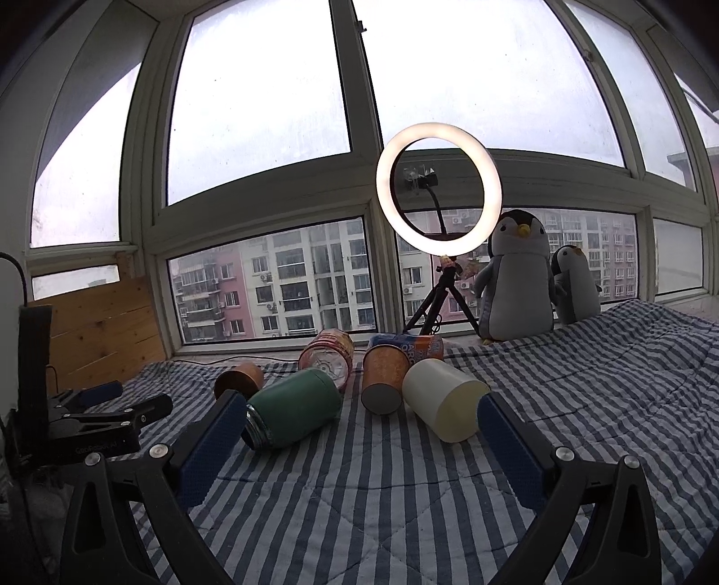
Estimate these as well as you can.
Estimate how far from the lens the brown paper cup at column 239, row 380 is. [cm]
Close to 38.6 cm.
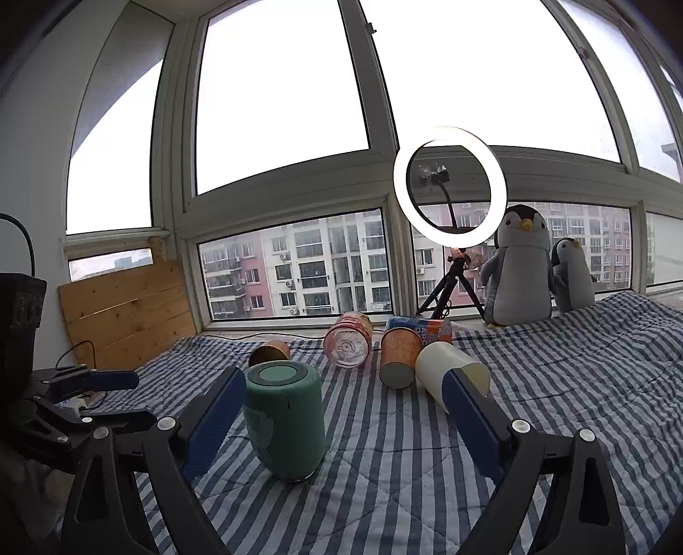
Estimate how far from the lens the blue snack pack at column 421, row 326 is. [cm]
Close to 46.9 cm.
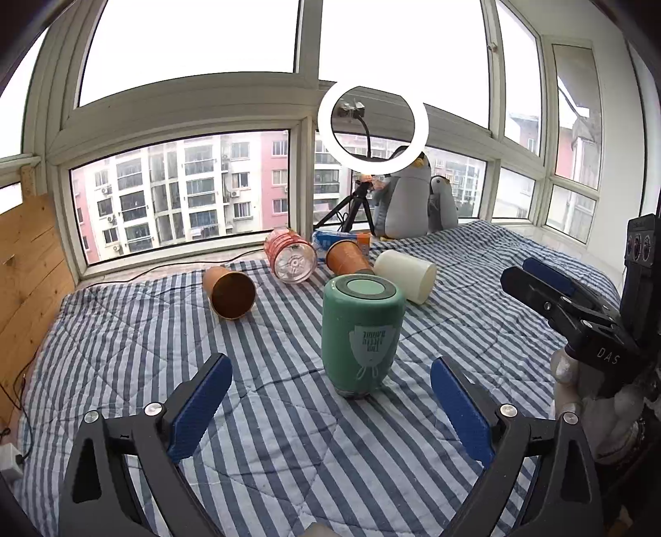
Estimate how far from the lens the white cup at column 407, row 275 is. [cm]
Close to 40.3 cm.
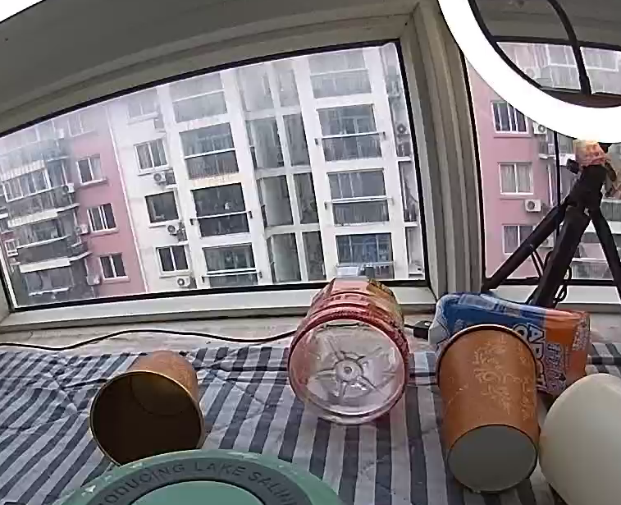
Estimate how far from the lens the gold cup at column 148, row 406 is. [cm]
Close to 30.9 cm.
